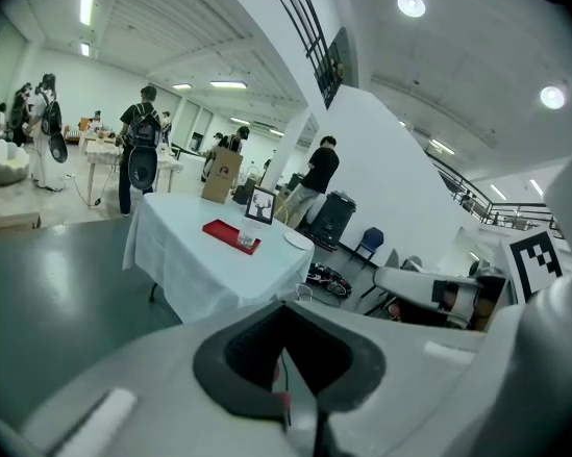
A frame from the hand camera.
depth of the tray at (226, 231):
55.2 cm
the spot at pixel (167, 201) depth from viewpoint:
53.8 cm
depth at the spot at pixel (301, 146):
460.3 cm
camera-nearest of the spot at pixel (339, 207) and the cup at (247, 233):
the cup at (247, 233)
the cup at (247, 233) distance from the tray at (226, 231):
12.2 cm
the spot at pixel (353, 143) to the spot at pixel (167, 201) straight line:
362.0 cm
